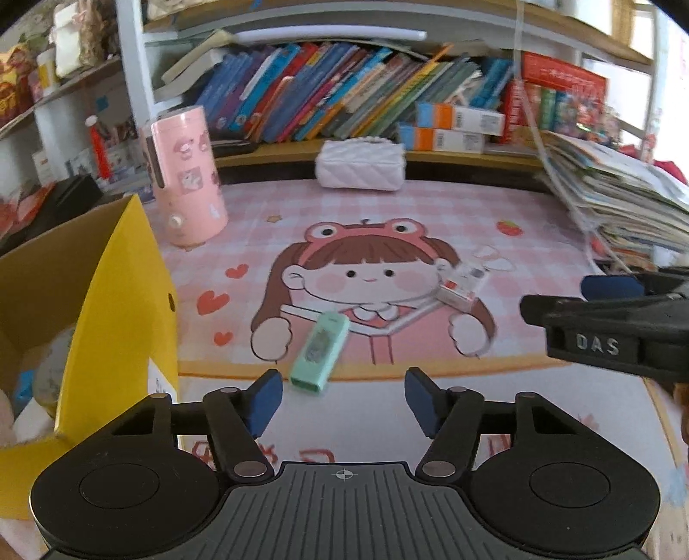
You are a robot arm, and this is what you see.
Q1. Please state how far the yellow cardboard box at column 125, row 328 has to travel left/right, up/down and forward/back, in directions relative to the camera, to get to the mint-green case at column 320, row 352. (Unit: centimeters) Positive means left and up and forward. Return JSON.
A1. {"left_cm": -10.8, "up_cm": -2.0, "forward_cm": 6.5}

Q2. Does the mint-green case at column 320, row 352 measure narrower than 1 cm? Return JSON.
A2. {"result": false}

